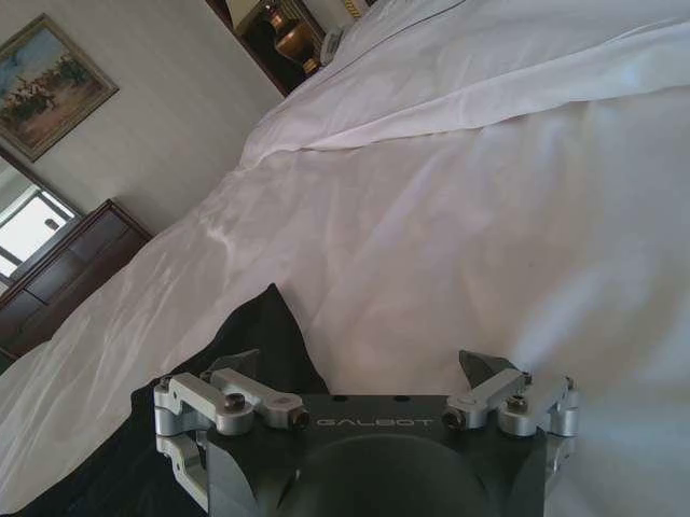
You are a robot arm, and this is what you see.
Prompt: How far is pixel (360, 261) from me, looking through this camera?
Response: From the viewpoint of this photo, pixel (360, 261) is 13.6 inches away.

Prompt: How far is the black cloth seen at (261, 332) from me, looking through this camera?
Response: From the viewpoint of this photo, the black cloth seen at (261, 332) is 14.6 inches away.

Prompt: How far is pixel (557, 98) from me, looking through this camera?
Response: From the viewpoint of this photo, pixel (557, 98) is 11.2 inches away.

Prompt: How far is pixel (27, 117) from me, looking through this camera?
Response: From the viewpoint of this photo, pixel (27, 117) is 112.8 inches away.

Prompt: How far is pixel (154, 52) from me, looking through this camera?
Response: From the viewpoint of this photo, pixel (154, 52) is 122.8 inches away.

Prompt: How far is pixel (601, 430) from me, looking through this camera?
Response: From the viewpoint of this photo, pixel (601, 430) is 6.2 inches away.

